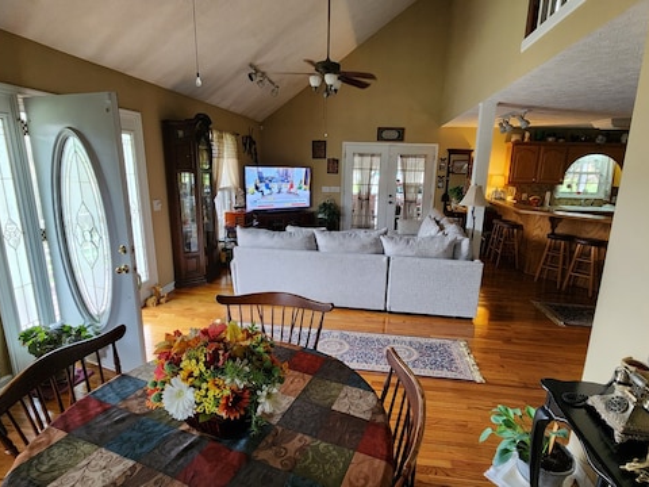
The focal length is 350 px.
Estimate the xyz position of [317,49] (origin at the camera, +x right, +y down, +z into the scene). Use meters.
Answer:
(-0.09, -2.96, 5.38)

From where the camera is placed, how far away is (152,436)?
44.0 inches

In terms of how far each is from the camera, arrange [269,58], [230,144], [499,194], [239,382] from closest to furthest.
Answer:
[239,382], [269,58], [230,144], [499,194]

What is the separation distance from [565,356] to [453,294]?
1.10m

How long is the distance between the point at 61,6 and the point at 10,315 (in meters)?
2.05

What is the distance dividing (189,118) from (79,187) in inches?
98.8

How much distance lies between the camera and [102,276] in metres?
2.53

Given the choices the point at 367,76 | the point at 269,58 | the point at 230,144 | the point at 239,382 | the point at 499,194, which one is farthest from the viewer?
the point at 499,194

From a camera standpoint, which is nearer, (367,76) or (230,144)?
(367,76)

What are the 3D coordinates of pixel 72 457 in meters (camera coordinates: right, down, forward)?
(-0.70, 0.60, 1.04)

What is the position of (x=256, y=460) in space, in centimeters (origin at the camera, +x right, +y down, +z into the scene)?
(-19, 61, 101)

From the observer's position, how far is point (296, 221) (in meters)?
6.83

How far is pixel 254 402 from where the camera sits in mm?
1059

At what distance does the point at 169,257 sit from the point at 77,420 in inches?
136

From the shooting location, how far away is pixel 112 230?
7.68 feet

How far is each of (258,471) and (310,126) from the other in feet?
22.1

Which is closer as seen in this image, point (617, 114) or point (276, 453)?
point (276, 453)

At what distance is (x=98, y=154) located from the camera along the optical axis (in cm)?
225

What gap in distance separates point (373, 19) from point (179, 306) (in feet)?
17.6

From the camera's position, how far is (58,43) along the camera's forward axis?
2722mm

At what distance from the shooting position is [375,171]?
279 inches

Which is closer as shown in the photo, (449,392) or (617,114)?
(449,392)

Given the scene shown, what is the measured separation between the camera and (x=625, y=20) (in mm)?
1624
